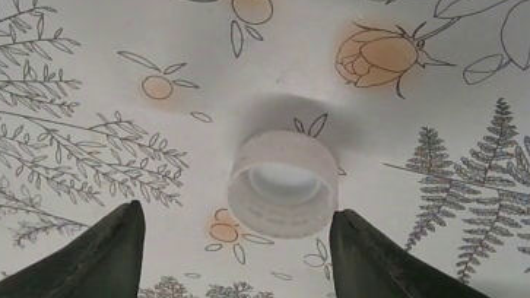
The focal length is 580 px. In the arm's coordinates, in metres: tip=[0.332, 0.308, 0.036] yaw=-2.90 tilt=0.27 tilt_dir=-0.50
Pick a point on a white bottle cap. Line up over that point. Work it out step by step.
White bottle cap: pixel (283, 181)
Going straight down, the gripper lands at: (249, 171)
Gap right in the picture ≈ 0.010 m
Gap up in the picture ≈ -0.006 m
Picture right, in the arm's axes = (cos(yaw), sin(yaw)) = (cos(-2.90), sin(-2.90)) = (-0.971, -0.239)
Picture up, in the arm's axes = (-sin(yaw), cos(yaw)) = (0.239, -0.971)
Move = gap right × picture right + gap up × picture up = 0.010 × (-0.971, -0.239) + (-0.006) × (0.239, -0.971) = (-0.011, 0.003) m
New position = tip + move = (0.332, 0.308) + (-0.011, 0.003) = (0.321, 0.311) m
Length of the move = √((-0.011)² + 0.003²) = 0.011 m
Lined up before moving (within 0.02 m)? 0.011 < 0.02, so yes
